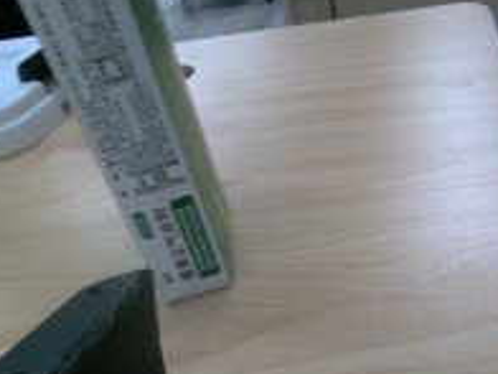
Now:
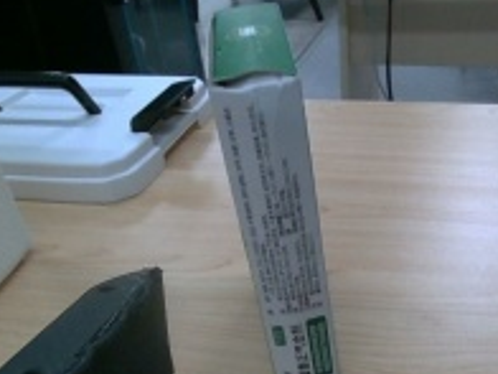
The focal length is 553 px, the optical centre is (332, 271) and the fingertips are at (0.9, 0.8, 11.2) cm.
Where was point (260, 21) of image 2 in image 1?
out of view
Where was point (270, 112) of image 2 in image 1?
out of view
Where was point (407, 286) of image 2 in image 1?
[320, 182]
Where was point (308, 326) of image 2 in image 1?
[175, 210]
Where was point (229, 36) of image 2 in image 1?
out of view
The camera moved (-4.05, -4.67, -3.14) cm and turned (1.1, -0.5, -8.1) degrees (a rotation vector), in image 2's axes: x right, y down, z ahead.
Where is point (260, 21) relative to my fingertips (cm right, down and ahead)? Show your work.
In image 1: out of view, so can't triangulate
Estimated depth ≈ 18.1 cm
Right of the camera = (x - centre x) * depth / focal length = (260 - 332) * 18.1 / 553 = -2.4 cm
Down from the camera = (y - centre y) * depth / focal length = (21 - 271) * 18.1 / 553 = -8.2 cm
From the fingertips = (right, down, depth) - fingertips = (-2.4, -8.2, 18.1) - (0.9, 0.8, 11.2) = (-3.3, -9.0, 6.9) cm
Between the fingers? no
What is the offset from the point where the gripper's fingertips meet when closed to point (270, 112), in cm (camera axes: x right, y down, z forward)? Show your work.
In image 1: out of view, so can't triangulate
Estimated depth ≈ 16.5 cm
Right of the camera = (x - centre x) * depth / focal length = (270 - 332) * 16.5 / 553 = -1.8 cm
Down from the camera = (y - centre y) * depth / focal length = (112 - 271) * 16.5 / 553 = -4.7 cm
From the fingertips = (right, down, depth) - fingertips = (-1.8, -4.7, 16.5) - (0.9, 0.8, 11.2) = (-2.7, -5.5, 5.3) cm
Between the fingers? no
